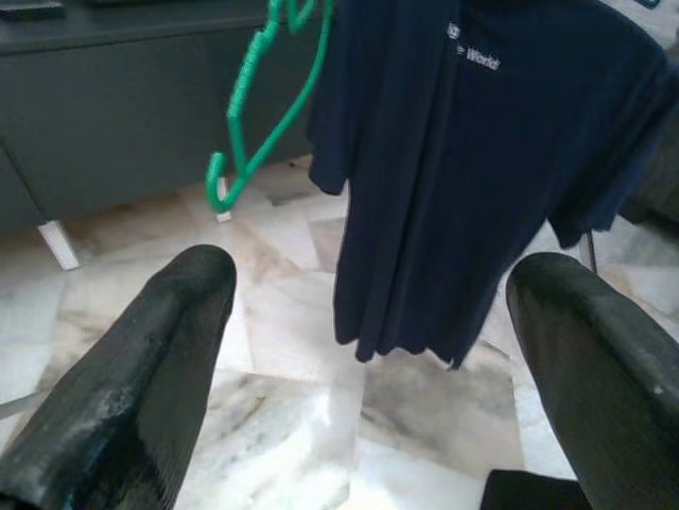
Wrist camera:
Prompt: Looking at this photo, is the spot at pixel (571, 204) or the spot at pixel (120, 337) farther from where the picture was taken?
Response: The spot at pixel (571, 204)

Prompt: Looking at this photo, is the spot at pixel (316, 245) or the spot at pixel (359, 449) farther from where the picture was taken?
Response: The spot at pixel (316, 245)

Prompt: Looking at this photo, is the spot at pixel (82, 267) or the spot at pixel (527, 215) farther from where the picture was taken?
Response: The spot at pixel (82, 267)

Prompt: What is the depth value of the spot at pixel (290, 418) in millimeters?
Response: About 788 millimeters

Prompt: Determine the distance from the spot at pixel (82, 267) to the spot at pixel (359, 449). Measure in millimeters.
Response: About 758 millimeters

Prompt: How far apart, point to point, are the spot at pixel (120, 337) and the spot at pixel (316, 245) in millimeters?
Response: About 1040 millimeters

